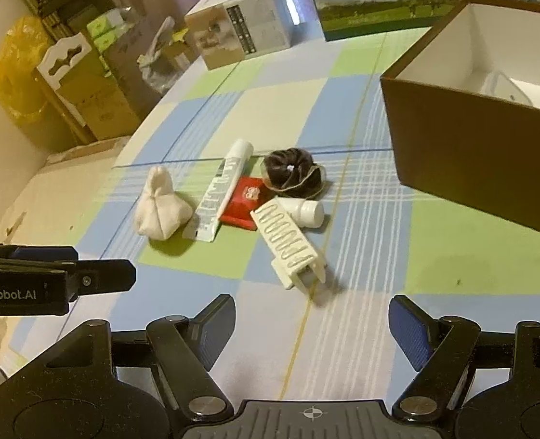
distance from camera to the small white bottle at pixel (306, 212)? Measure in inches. The depth is 12.9 in.
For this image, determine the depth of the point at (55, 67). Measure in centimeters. 126.5 cm, roughly.
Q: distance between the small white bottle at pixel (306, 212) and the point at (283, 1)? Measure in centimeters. 51.2 cm or so.
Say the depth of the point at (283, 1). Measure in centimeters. Looks like 61.9 cm.
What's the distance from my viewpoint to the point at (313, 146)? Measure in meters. 0.425 m from the camera.
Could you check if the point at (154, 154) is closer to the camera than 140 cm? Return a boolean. True
